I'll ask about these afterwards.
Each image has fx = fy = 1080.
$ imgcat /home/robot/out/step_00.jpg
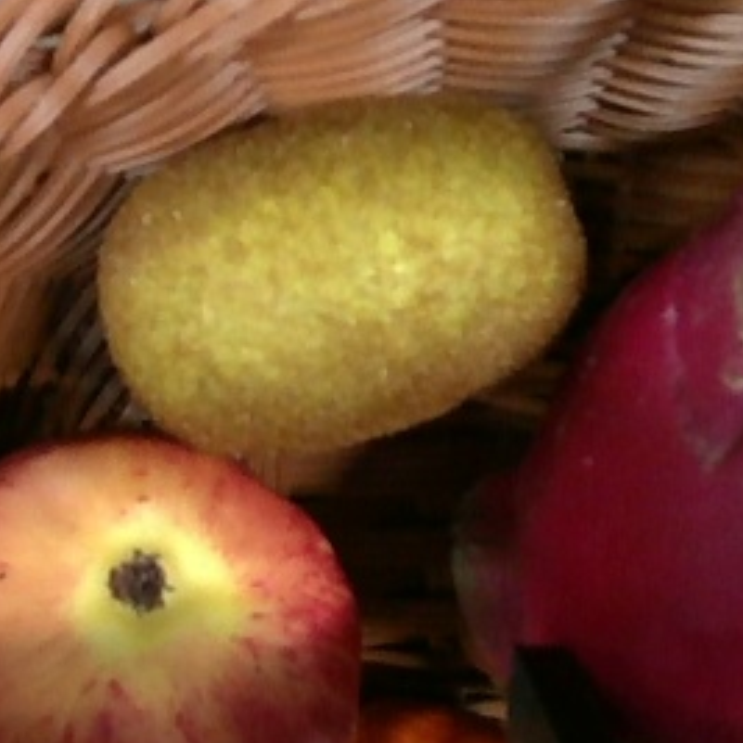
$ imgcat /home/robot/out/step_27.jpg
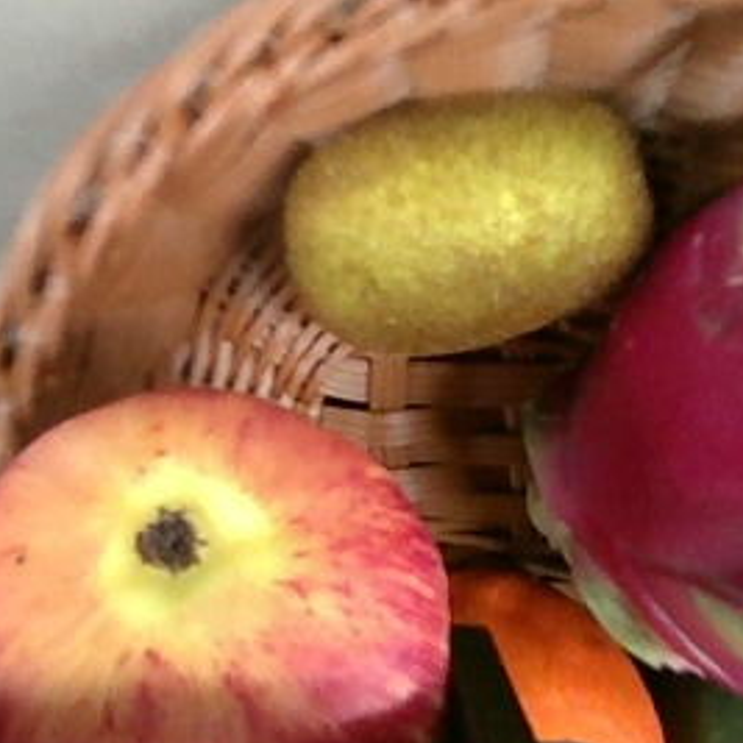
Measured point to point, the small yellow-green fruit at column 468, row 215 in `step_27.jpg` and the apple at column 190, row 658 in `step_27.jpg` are 9.4 centimeters apart.
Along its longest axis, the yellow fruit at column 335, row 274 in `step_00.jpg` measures 6.3 centimeters.
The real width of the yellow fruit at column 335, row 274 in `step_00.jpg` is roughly 4.4 centimeters.
